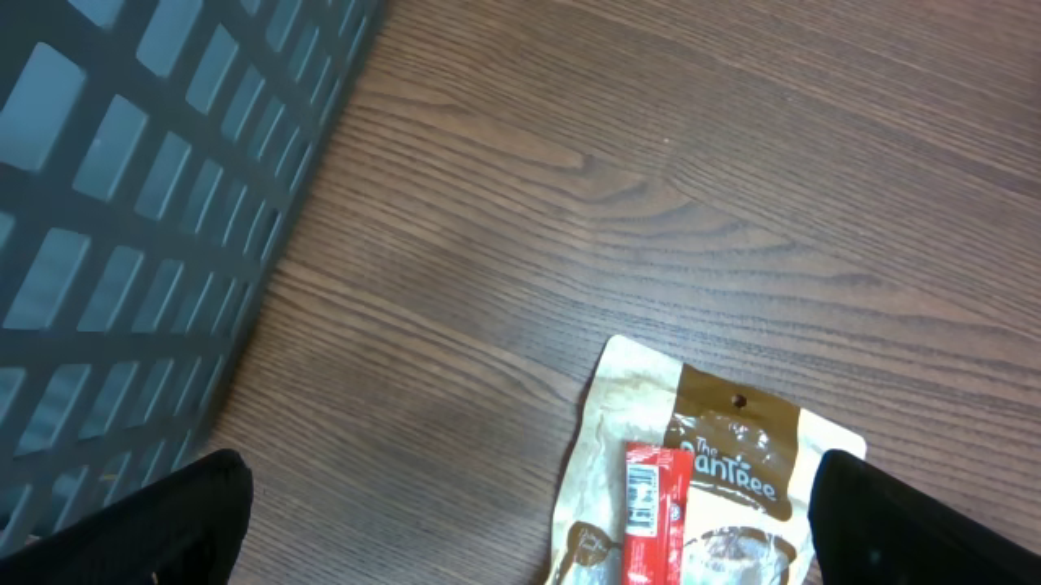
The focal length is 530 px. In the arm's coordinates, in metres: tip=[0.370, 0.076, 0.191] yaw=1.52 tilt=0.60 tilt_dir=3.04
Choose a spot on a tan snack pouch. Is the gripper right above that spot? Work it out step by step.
Tan snack pouch: pixel (757, 439)
Where the gripper would land: (505, 406)
Error right in the image ≈ 0.132 m
Error up in the image ≈ -0.015 m
Image right, in the arm's axes = (cos(yaw), sin(yaw)) = (cos(1.52), sin(1.52)) = (0.051, 0.999)
Image up, in the arm's axes = (-sin(yaw), cos(yaw)) = (-0.999, 0.051)
Move = error right * image right + error up * image up = 0.132 * (0.051, 0.999) + (-0.015) * (-0.999, 0.051) = (0.022, 0.131) m
Target = tip + move = (0.370, 0.076) + (0.022, 0.131) = (0.392, 0.207) m
Length of the move = sqrt(0.022^2 + 0.131^2) = 0.133 m
Lined up (within 0.02 m)? 0.133 >= 0.02, so no
